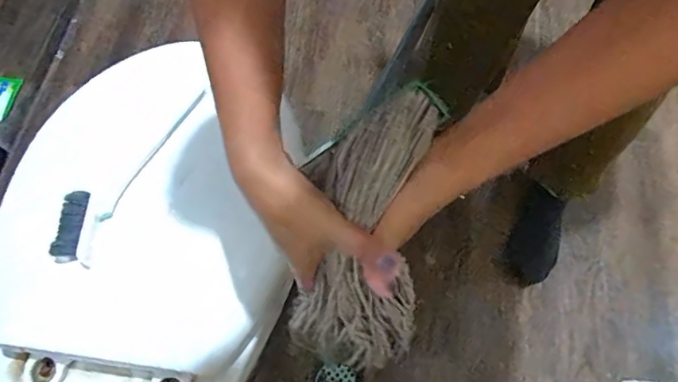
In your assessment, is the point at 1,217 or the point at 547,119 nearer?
the point at 547,119

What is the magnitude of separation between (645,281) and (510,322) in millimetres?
279

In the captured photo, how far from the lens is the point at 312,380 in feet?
2.988

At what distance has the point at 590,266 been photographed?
0.932 metres

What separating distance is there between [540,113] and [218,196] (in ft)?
1.185

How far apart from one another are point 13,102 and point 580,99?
117.0 cm

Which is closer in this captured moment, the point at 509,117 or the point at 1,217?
the point at 509,117

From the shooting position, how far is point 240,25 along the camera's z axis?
30.2cm

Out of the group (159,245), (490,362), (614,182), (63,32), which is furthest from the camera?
(63,32)

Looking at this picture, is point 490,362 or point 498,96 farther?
point 490,362

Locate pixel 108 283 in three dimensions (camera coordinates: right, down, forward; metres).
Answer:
(-0.253, 0.102, 0.547)

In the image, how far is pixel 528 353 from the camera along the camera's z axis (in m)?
0.874

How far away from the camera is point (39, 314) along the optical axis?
1.789 ft

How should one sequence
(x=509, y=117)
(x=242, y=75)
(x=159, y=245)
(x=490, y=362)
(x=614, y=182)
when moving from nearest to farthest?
(x=242, y=75) < (x=509, y=117) < (x=159, y=245) < (x=490, y=362) < (x=614, y=182)

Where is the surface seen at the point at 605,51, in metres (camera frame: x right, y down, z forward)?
(0.174, -0.091, 0.312)

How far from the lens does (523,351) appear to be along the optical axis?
2.879 feet

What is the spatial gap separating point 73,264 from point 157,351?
0.136 m

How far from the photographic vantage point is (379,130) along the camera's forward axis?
0.353m

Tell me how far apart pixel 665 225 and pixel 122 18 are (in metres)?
1.303

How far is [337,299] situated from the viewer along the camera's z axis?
1.196ft

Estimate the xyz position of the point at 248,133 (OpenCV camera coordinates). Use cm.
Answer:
(-6.0, -3.8, 32.3)

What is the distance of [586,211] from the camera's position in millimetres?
956

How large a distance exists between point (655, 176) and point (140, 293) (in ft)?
3.307
